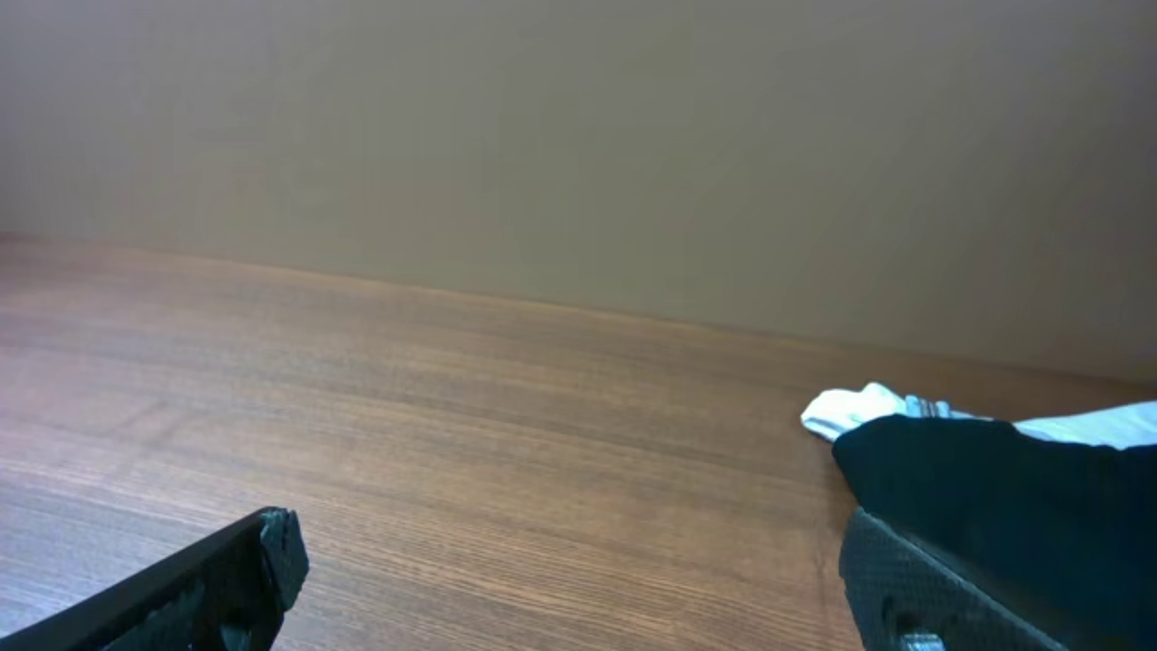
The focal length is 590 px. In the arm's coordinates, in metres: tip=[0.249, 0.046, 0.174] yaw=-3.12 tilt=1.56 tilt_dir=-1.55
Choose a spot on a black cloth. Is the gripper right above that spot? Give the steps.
Black cloth: at (1038, 507)
Where the gripper would land: below the image
Offset right in the image ≈ 0.288 m
Offset up in the image ≈ 0.202 m
Image right, in the arm's axes = (cos(yaw), sin(yaw)) = (cos(-3.12), sin(-3.12)) = (-1.000, -0.022)
Image up, in the arm's axes = (-sin(yaw), cos(yaw)) = (0.022, -1.000)
Move = offset right · image right + offset up · image up = 0.288 · (-1.000, -0.022) + 0.202 · (0.022, -1.000) = (-0.284, -0.208) m
New position = tip + move = (0.249, 0.046) + (-0.284, -0.208) = (-0.035, -0.162) m
Length of the move = √((-0.284)² + (-0.208)²) = 0.352 m
Lined up (within 0.02 m)? 0.352 ≥ 0.02, so no
